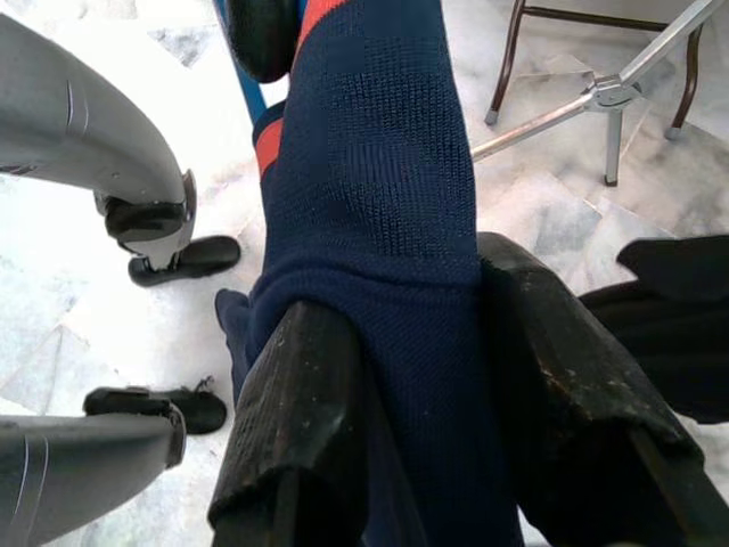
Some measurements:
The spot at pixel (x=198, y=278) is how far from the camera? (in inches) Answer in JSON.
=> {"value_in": 31.1}
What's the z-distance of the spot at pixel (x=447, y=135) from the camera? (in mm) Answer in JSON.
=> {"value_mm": 84}
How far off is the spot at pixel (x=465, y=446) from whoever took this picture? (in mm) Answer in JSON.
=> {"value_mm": 71}
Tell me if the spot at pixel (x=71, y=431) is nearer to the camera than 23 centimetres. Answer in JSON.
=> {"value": false}
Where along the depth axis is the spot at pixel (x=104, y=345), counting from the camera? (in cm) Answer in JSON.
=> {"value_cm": 74.1}
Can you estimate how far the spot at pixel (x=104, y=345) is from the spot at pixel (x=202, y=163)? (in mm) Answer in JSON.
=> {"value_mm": 365}
